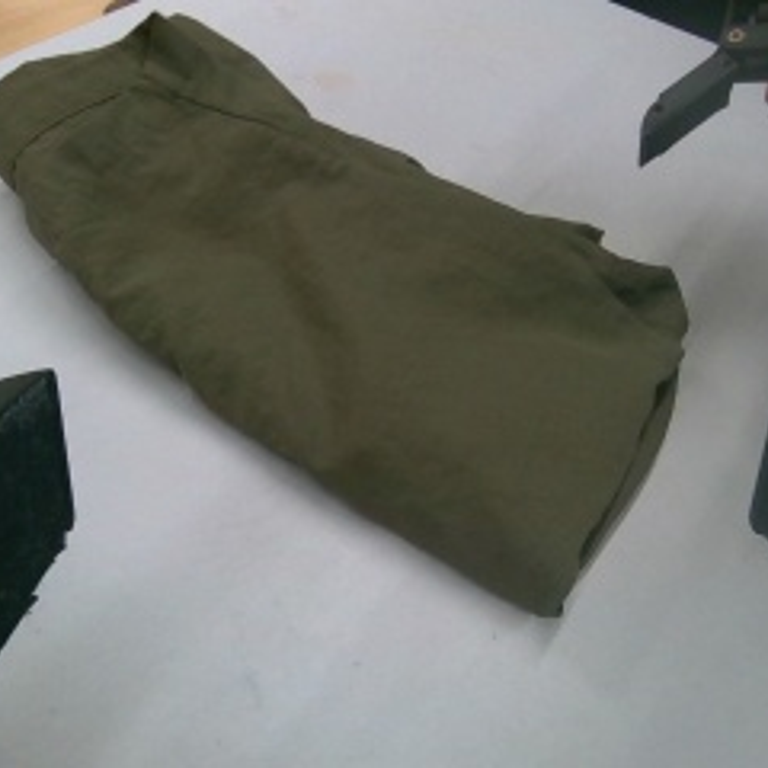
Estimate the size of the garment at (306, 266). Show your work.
Real size ≈ 29.5 cm
Endpoints: (1, 83), (646, 470)
Size in pixels = sqrt((646 - 1)^2 + (470 - 83)^2) = 752 px
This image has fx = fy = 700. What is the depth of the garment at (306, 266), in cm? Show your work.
Depth = focal length * real size / size in pixels = 700 * 29.5 / 752 = 27.5 cm
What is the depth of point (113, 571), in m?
0.22
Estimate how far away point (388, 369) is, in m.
0.24
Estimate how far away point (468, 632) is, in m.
0.23
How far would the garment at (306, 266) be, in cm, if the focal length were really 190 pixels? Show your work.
Depth = focal length * real size / size in pixels = 190 * 29.5 / 752 = 7.5 cm
